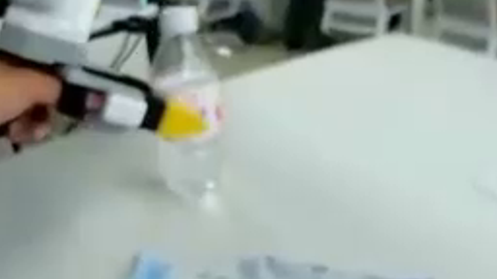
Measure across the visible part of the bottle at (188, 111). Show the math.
Actual size ≈ 17.7 cm
Endpoints: (179, 6), (196, 199)
Size in the image = √((196 - 179)² + (199 - 6)²) = 194 px
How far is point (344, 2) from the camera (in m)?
2.819
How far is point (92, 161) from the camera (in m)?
0.484
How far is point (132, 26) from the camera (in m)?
0.537
